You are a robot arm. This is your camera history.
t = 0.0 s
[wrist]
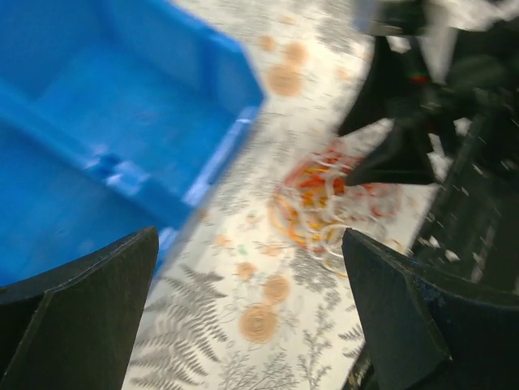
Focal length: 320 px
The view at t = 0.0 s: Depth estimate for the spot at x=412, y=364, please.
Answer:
The depth is 0.086 m.
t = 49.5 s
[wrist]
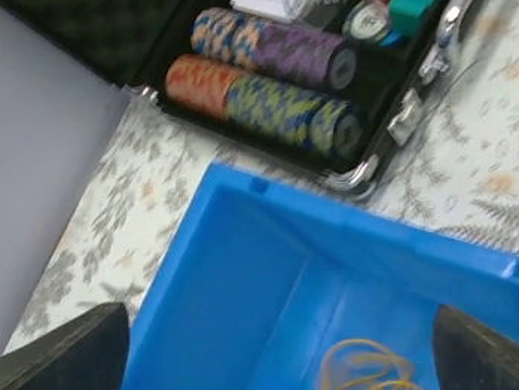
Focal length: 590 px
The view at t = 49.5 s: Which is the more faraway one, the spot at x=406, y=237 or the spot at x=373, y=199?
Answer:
The spot at x=373, y=199 is further.
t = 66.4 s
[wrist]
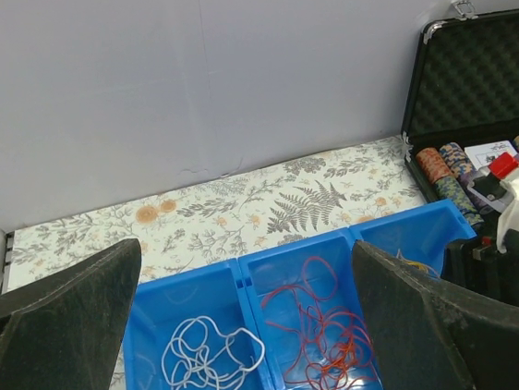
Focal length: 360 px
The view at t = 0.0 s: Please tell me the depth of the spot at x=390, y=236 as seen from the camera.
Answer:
Roughly 0.377 m from the viewpoint.
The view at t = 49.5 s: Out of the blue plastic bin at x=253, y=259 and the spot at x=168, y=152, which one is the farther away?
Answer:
The spot at x=168, y=152, I'd say.
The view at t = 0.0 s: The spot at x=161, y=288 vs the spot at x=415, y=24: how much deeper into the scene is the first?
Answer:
My estimate is 0.162 m.
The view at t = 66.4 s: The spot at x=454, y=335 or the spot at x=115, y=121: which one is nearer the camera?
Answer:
the spot at x=454, y=335
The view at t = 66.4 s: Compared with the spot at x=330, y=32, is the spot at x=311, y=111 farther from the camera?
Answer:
yep
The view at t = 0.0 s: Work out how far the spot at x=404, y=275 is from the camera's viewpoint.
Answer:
I'd estimate 0.090 m.
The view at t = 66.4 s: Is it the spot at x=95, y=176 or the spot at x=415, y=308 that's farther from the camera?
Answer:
The spot at x=95, y=176 is the farther one.
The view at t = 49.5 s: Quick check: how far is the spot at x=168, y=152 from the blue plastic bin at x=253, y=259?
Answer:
It's about 0.191 m.
